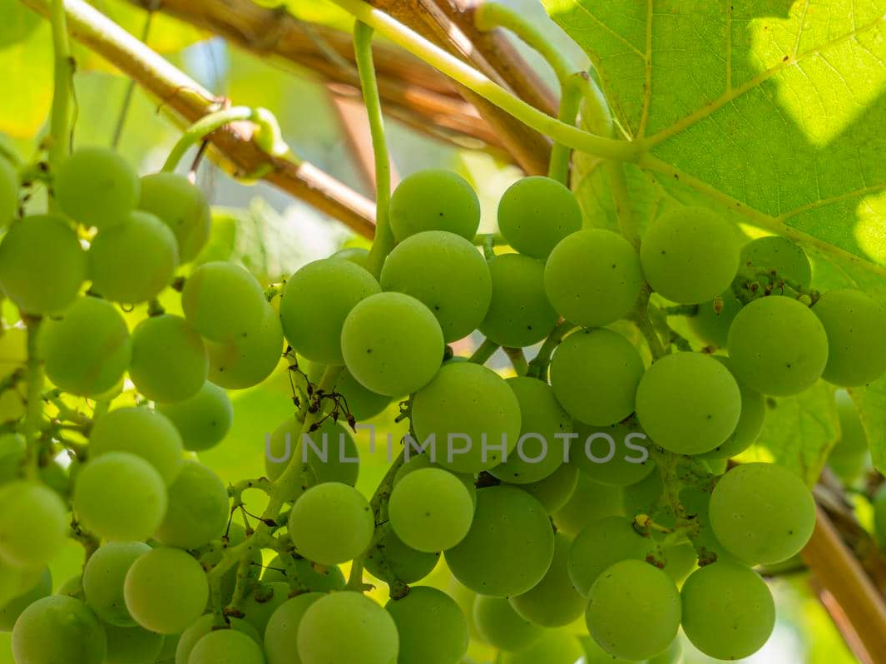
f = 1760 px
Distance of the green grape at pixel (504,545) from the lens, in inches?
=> 9.3 in
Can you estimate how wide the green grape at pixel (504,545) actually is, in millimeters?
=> 15 mm
